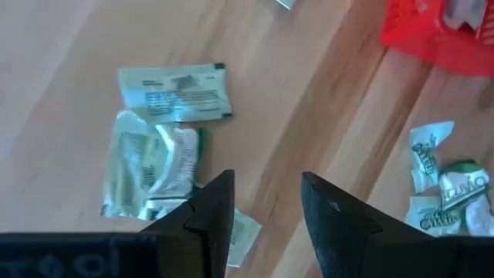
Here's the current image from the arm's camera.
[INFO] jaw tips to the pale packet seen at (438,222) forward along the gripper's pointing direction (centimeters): 8
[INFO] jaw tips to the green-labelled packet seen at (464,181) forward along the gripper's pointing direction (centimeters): 9
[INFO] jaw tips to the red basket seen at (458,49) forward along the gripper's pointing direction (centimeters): 7
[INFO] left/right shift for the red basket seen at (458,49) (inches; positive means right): +5
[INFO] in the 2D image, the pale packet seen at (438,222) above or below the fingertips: below
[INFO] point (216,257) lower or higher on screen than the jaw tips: lower
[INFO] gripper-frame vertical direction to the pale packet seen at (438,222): down
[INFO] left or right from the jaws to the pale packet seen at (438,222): right
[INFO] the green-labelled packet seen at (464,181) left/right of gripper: right
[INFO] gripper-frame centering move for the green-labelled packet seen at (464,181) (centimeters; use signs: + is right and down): (+17, +5)
